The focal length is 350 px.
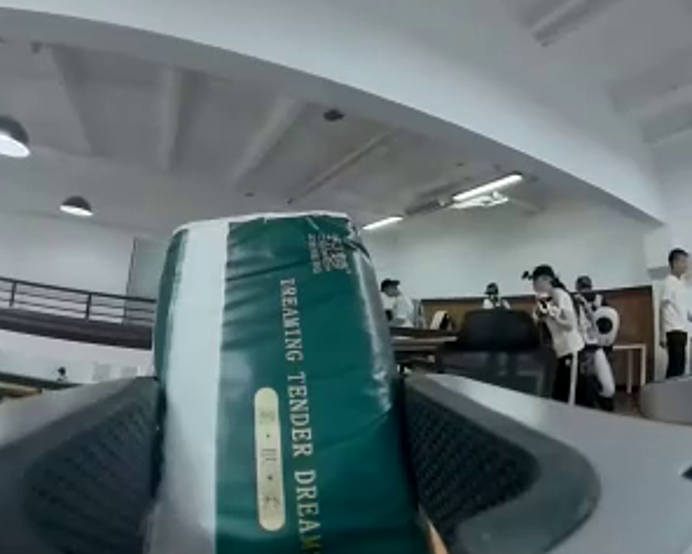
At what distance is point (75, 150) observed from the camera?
4530mm

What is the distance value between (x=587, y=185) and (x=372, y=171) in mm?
3436

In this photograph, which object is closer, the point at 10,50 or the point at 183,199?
the point at 10,50

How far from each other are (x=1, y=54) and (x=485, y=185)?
20.324 feet

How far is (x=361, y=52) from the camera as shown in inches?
60.18

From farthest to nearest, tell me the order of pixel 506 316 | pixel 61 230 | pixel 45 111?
1. pixel 61 230
2. pixel 45 111
3. pixel 506 316

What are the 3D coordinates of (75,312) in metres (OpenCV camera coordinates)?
(-4.589, 0.780, 5.104)

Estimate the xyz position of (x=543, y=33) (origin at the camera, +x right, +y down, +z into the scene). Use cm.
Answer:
(182.5, -201.7, 252.7)

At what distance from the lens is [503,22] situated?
2.318 meters

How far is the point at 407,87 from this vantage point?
1.652 m

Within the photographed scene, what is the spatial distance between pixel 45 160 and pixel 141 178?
1.765m

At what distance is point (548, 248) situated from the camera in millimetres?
5157

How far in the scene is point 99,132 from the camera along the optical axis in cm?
417.3

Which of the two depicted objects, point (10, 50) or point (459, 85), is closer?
point (459, 85)

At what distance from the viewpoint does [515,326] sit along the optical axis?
1.456 meters

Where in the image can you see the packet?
(291,506)

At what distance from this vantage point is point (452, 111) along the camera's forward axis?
1803 millimetres

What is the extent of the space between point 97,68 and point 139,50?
305.9 cm
